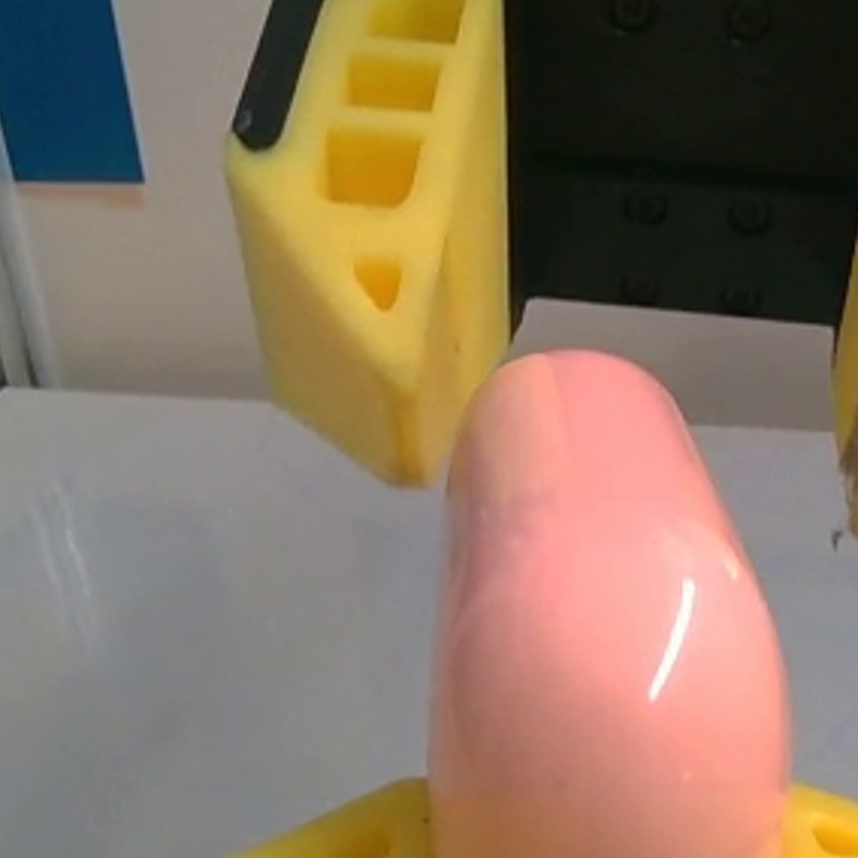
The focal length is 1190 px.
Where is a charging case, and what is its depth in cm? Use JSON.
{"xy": [602, 774], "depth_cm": 6.0}
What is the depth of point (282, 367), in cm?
12.9
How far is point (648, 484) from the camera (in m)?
0.07
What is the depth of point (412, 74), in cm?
13.2
